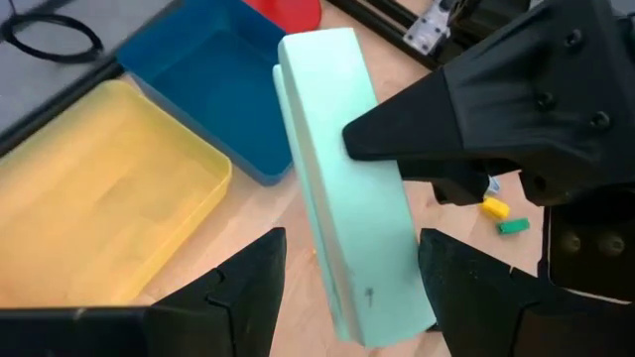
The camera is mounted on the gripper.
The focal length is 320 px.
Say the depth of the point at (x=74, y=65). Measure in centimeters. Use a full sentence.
Along the camera's viewing axis, the point at (x=74, y=65) is 43.5 cm out.
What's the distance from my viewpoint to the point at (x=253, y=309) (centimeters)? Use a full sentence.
The depth of the point at (x=253, y=309) is 7.3 cm.
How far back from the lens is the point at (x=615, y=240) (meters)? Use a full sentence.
Looking through the camera, the point at (x=615, y=240) is about 0.129 m away.
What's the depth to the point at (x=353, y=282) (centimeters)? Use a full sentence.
From where the picture was taken, the point at (x=353, y=282) is about 10.4 cm away.
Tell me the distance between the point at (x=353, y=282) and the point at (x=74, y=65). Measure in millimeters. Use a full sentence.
The actual distance between the point at (x=353, y=282) and the point at (x=74, y=65) is close to 516 mm.
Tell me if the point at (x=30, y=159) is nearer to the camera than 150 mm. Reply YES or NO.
NO
